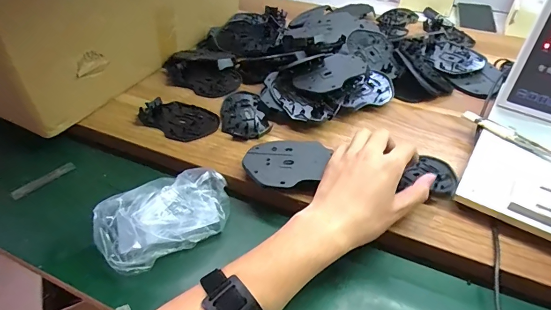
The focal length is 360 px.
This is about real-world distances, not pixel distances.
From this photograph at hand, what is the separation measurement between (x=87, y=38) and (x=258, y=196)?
41.5 cm

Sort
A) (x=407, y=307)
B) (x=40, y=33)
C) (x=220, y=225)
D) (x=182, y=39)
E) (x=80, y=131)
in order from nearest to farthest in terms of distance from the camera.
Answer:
(x=407, y=307) < (x=220, y=225) < (x=80, y=131) < (x=40, y=33) < (x=182, y=39)

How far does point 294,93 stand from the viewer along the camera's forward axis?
54.4cm

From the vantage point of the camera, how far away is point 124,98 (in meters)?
0.56

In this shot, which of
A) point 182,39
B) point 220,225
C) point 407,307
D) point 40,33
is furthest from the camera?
point 182,39

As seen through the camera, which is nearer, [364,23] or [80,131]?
[80,131]

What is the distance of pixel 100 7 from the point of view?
22.08 inches

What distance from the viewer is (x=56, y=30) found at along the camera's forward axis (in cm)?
56.6

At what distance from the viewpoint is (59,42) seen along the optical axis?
60.9 centimetres

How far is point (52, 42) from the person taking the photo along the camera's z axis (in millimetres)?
595

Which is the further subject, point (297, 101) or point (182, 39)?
point (182, 39)

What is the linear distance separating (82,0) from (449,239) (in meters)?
0.56

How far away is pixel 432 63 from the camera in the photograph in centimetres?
63.8

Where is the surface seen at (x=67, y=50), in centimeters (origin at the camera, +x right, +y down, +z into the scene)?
(-36.5, -18.3, 63.1)

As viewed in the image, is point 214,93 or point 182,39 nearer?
point 214,93

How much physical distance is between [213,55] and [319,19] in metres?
0.26

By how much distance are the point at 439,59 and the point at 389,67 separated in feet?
0.36

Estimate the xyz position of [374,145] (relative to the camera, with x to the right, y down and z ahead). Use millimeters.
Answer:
(103, -10, 383)

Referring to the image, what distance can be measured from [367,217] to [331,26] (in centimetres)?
48.0

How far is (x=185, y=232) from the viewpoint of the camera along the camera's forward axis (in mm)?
386

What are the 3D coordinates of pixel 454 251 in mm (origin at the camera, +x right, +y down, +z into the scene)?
(181, 98, 373)

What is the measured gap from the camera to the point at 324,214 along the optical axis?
13.43 inches

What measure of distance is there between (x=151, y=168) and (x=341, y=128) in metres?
0.27
